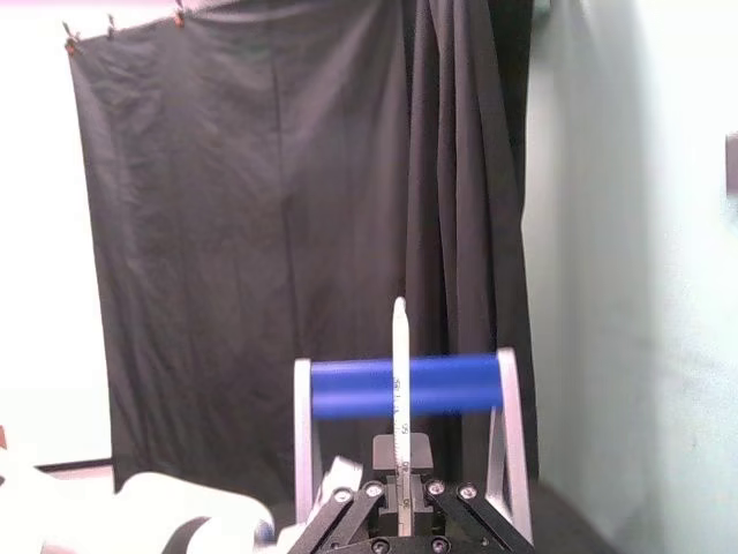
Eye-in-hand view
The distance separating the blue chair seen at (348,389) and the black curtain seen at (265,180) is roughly 88.5 centimeters.
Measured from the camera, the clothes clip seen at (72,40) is 145.3 centimeters away.
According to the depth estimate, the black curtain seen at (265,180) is 132.1 centimeters from the camera.
